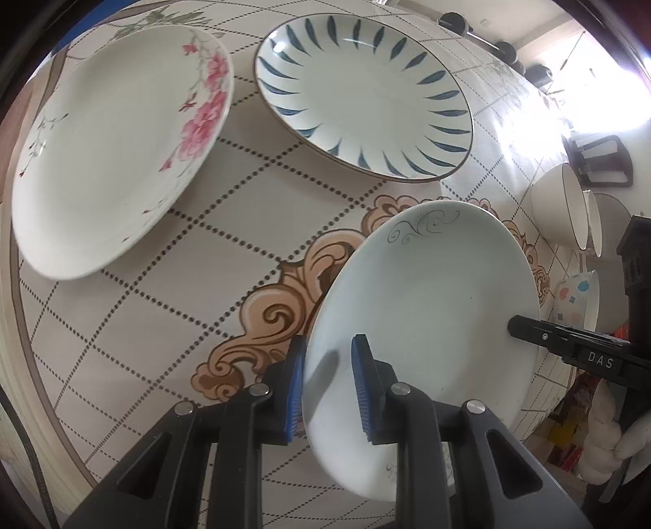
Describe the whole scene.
Three decorated white plates sit on a table covered in a pale criss-cross pattern with brown scrollwork. A black gripper reaches in from the bottom, with one jaw on each side of the nearest plate's rim. Several cups or bowls stand at the right, near another black device marked DAS.
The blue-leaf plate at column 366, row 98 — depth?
6.2 inches.
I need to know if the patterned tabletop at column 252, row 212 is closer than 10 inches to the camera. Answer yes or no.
Yes.
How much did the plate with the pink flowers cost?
Can't tell from the photo.
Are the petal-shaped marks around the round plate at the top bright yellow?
No, the marks on that plate are blue.
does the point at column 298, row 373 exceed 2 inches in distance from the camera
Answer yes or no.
Yes.
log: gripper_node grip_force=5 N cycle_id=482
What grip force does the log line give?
5 N
